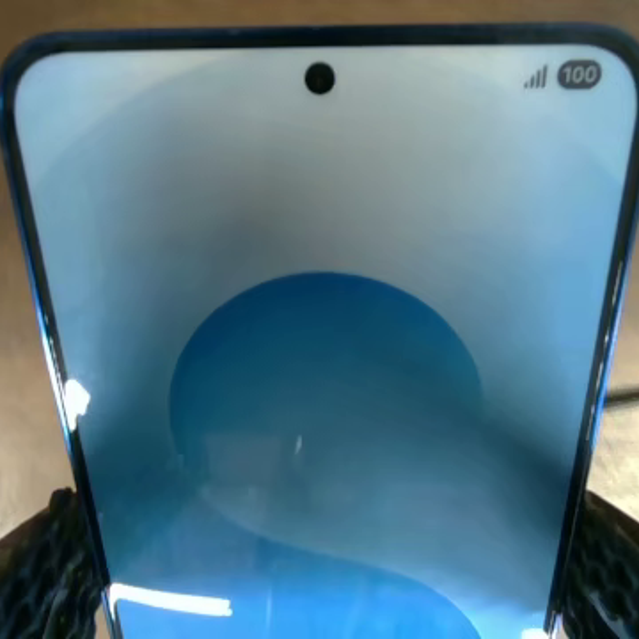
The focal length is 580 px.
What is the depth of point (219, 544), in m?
0.092
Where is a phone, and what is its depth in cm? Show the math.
Location: (327, 203)
Edges: (43, 331), (613, 331)
Span in the image = 613 − 43 = 570 px
Real span ≈ 7.8 cm
Distance from the camera = focal length × real span ÷ span in the image = 580 × 7.8 ÷ 570 = 7.9 cm
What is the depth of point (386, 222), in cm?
7.4
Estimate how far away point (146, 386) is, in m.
0.082
